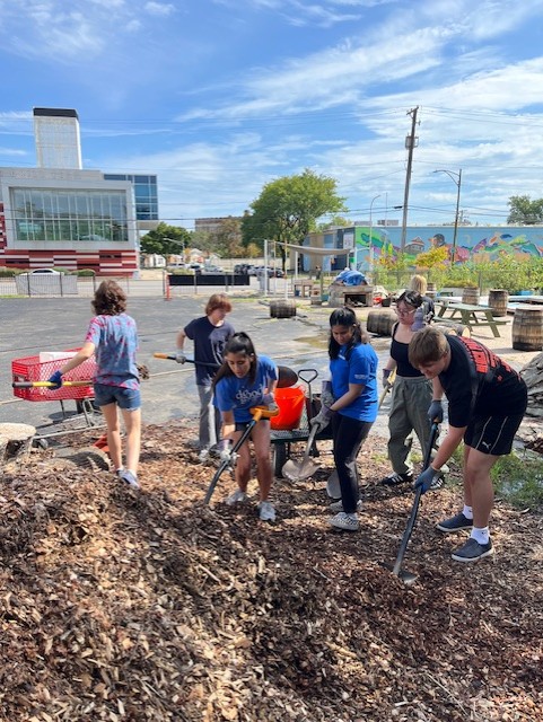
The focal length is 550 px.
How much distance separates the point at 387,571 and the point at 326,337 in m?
9.93

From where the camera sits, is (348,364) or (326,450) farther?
(326,450)

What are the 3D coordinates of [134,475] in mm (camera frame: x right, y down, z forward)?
(-1013, 850, 4090)

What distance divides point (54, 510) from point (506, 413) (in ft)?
8.51

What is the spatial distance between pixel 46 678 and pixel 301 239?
2757 inches

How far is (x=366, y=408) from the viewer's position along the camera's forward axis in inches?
148

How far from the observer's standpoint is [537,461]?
508 cm

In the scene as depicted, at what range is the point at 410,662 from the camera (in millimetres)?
2469

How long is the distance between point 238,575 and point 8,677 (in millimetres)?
1114

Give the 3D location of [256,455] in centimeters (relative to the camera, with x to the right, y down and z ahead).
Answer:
(-10, 64, 374)

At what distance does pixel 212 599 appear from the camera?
2.55m

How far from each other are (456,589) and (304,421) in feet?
7.01

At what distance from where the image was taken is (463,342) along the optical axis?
325 cm

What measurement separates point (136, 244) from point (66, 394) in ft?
164

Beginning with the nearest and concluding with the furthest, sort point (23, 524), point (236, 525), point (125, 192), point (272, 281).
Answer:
point (23, 524) < point (236, 525) < point (272, 281) < point (125, 192)

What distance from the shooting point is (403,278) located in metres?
30.5

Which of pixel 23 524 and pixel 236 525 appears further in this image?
pixel 236 525

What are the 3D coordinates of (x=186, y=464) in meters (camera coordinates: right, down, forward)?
(-0.75, 0.91, 4.88)

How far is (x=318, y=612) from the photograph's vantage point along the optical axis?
2.59m

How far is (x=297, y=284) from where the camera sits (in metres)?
25.8

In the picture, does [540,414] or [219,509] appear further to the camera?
[540,414]

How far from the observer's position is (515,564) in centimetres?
337

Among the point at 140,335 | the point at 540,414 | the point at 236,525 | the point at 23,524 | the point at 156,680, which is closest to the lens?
the point at 156,680
